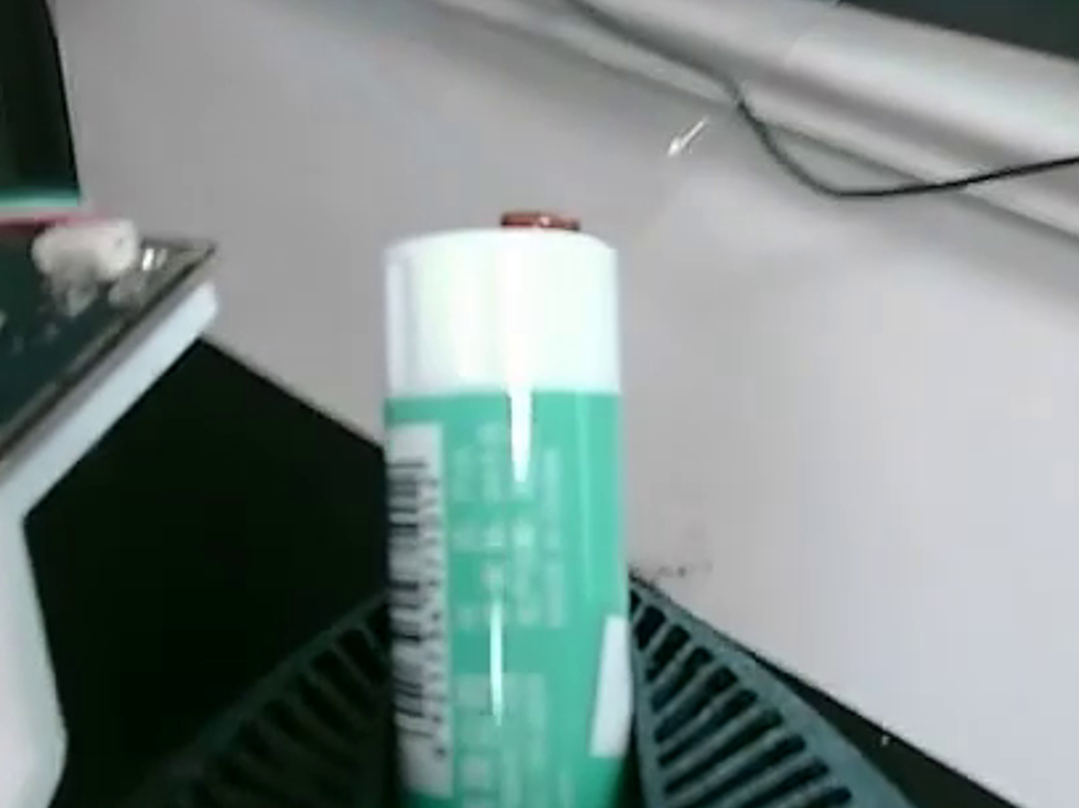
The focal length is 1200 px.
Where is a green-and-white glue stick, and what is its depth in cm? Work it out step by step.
Position in the image: (499, 443)
Opposite edges: (392, 633), (628, 625)
Span in pixels = sqrt((628 - 392)^2 + (633 - 625)^2) = 236 px
True span: about 2.1 cm
Distance from the camera = focal length * true span / span in pixels = 1200 * 2.1 / 236 = 10.7 cm
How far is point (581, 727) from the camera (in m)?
0.105
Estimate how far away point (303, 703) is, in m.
0.108
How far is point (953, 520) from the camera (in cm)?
43.1
